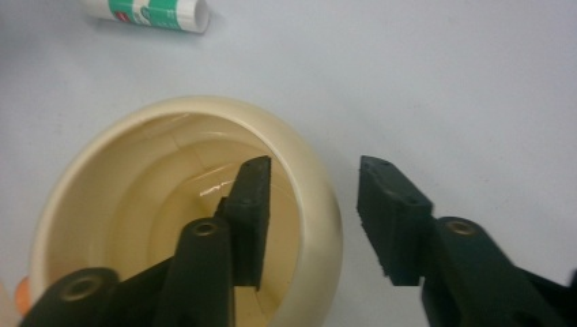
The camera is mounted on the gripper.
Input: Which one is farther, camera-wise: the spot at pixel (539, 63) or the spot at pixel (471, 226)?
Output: the spot at pixel (539, 63)
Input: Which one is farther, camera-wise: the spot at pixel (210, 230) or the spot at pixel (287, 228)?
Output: the spot at pixel (287, 228)
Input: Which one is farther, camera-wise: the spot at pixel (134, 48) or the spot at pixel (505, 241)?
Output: the spot at pixel (134, 48)
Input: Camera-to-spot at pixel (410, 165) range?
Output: about 0.185 m
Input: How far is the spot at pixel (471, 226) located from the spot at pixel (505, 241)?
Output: about 0.130 m
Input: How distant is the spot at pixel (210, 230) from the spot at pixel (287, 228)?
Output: about 0.111 m
